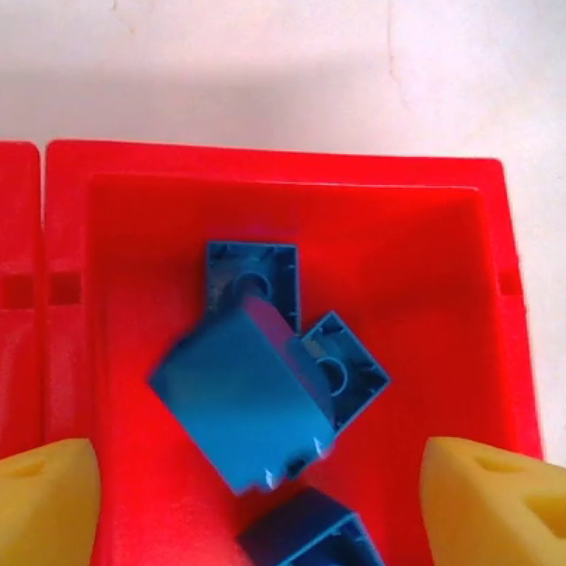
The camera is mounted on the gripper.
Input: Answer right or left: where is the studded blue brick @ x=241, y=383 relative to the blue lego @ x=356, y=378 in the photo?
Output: Left
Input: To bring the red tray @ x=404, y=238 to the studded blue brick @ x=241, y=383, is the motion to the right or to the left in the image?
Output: Left
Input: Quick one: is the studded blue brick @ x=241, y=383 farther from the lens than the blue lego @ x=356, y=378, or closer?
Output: Closer
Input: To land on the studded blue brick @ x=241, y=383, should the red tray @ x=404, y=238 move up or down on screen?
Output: Down
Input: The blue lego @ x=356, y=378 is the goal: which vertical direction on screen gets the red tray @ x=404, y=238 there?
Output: Down
